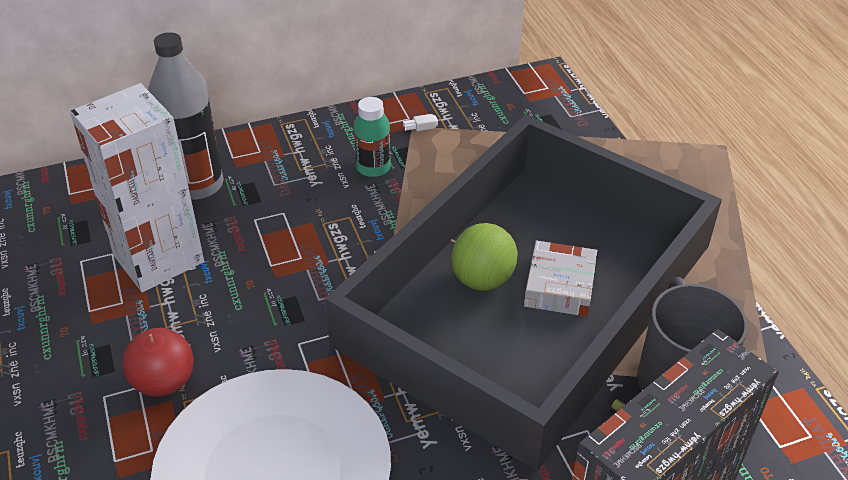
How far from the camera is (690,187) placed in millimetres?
1147

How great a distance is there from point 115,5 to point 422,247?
558 millimetres

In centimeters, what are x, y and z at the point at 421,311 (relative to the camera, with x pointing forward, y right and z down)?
(110.8, -0.3, 7.8)

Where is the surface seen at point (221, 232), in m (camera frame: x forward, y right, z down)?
(1.201, -0.241, -0.009)

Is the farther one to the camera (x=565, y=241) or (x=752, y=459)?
(x=565, y=241)

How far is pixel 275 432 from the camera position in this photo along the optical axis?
3.261ft

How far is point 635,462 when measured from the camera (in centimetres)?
70.8

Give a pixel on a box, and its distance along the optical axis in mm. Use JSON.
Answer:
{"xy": [139, 184], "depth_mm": 1040}

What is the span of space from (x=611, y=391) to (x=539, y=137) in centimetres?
34.6

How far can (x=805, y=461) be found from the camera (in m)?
0.977

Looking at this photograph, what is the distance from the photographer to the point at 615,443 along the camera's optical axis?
0.719 metres

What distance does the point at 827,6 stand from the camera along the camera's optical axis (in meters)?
3.033

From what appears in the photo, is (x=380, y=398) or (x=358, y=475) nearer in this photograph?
(x=358, y=475)

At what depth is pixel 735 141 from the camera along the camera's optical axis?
8.448 ft

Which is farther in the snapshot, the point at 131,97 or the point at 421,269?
the point at 421,269

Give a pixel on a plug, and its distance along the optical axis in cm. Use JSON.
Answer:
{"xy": [421, 123], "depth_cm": 132.9}

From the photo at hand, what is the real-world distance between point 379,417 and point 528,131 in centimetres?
42.0

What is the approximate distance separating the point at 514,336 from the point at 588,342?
7.9 centimetres

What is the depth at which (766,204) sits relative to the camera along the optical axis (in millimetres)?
2406
